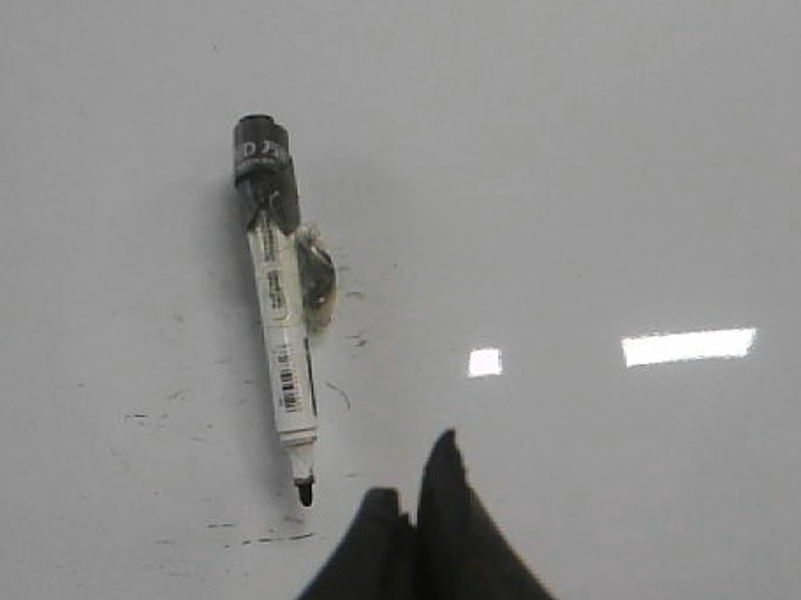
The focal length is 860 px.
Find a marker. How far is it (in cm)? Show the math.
Location: (264, 166)
Edge pixels: (254, 115), (312, 496)
Size in the image = √((312 - 254)² + (496 - 115)²) = 385 px
Actual size ≈ 13.6 cm
Distance from the camera = focal length × actual size / size in the image = 860 × 13.6 / 385 = 30.4 cm
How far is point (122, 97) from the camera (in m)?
0.34
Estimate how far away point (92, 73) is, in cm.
33.6
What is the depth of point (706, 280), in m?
0.33
